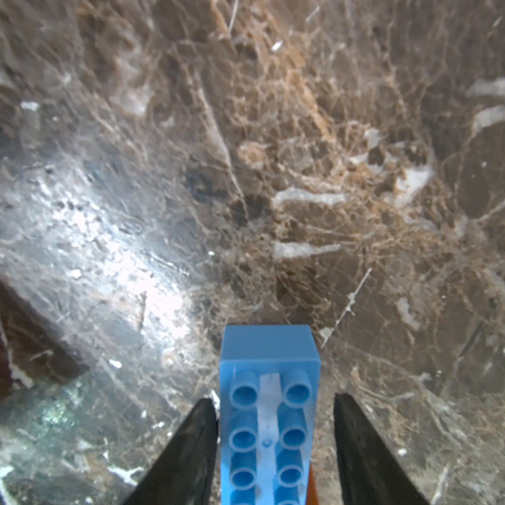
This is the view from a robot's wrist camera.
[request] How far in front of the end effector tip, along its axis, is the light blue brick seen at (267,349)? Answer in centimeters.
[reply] 0.6 cm
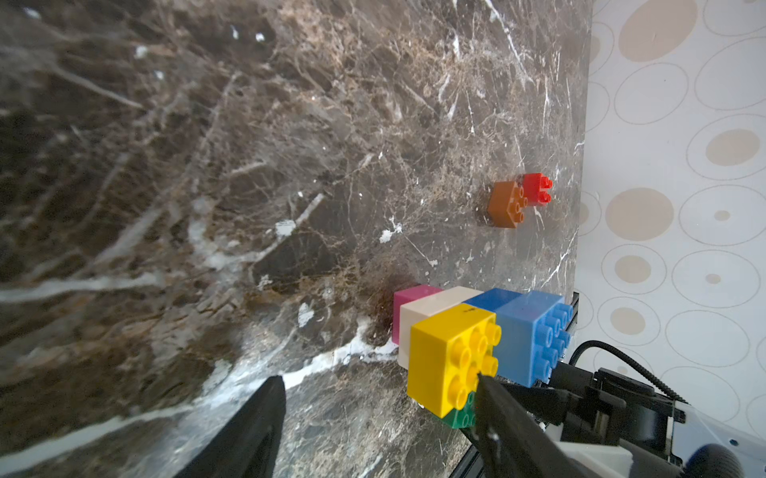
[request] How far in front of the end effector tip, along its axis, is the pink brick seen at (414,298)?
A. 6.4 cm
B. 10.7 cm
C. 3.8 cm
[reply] A.
